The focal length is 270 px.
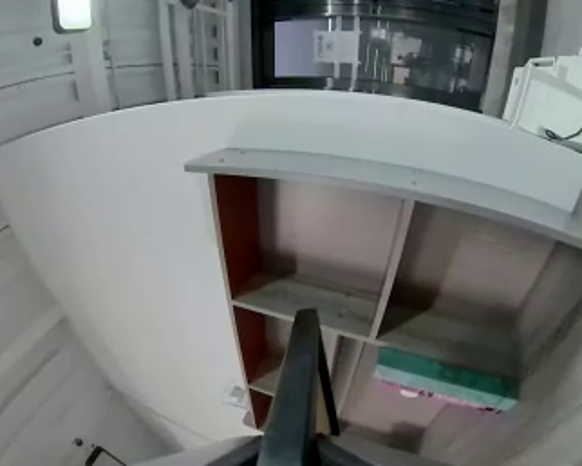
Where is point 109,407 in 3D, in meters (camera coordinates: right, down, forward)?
(-1.615, 1.431, 1.777)

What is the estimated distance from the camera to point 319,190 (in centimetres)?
48.6

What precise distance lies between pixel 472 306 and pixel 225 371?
829 mm

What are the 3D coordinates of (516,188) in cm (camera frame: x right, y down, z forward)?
(33.3, -8.4, 35.5)

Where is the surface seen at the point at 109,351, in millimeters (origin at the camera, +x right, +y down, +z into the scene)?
(-1098, 654, 1338)

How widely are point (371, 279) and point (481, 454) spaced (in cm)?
41.0

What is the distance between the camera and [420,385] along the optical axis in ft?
1.228

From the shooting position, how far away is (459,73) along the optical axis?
236.2 centimetres

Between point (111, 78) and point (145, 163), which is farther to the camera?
point (111, 78)

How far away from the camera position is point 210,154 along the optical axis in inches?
18.23

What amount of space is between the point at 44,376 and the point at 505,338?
2395mm

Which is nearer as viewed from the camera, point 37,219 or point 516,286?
point 516,286

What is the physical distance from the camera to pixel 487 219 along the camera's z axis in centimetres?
40.0

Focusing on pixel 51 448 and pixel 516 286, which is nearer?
pixel 516 286

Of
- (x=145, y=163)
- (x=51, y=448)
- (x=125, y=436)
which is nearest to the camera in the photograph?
(x=145, y=163)

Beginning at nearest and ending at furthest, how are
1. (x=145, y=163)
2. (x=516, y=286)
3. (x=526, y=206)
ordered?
1. (x=526, y=206)
2. (x=516, y=286)
3. (x=145, y=163)

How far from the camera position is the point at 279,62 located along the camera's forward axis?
291.4 centimetres

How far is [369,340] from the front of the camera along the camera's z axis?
42.3 cm

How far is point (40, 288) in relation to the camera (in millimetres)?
1326

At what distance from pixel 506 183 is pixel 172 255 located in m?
0.744

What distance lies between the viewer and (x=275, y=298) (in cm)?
51.2

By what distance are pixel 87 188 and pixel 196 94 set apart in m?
1.997

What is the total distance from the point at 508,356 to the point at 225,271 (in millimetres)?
547
